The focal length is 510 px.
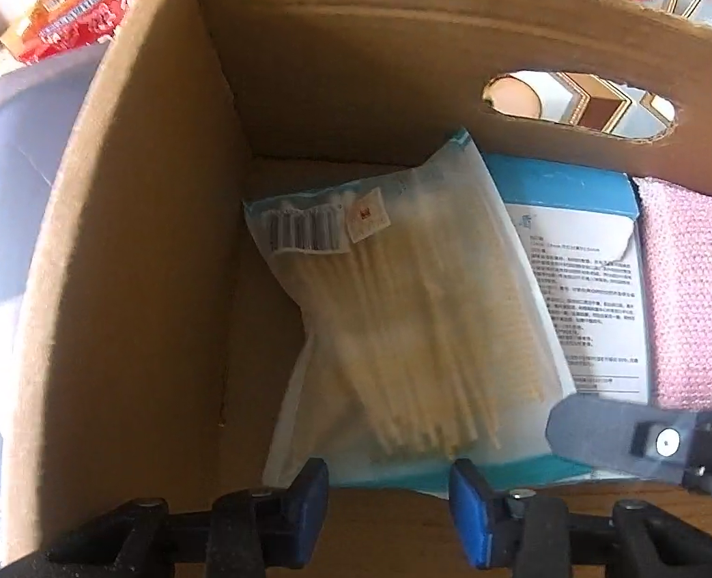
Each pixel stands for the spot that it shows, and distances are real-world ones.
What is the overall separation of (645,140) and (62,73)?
0.39m

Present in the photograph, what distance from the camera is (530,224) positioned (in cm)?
20.2

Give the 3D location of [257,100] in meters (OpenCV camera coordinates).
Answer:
(-0.041, -0.077, 0.196)

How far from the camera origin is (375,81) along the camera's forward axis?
18.3 cm

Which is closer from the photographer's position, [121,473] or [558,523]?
[558,523]

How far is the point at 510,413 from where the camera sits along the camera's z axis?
0.18 metres

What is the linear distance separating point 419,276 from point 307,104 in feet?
0.27

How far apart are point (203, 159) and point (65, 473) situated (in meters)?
0.12

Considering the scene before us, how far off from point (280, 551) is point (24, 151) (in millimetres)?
343

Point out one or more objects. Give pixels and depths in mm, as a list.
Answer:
- cardboard box [124,267]: 124 mm
- blue packet [581,267]: 197 mm

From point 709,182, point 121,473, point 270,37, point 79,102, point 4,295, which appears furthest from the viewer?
point 79,102

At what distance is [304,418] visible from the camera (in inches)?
7.57

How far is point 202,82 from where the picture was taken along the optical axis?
16.3 cm

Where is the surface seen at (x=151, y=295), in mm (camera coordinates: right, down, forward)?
(-60, 1, 141)

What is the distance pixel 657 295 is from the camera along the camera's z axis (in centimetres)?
19.2

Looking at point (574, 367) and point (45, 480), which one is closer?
point (45, 480)

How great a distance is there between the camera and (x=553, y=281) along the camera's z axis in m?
0.20

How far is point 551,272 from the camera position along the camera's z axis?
196 millimetres
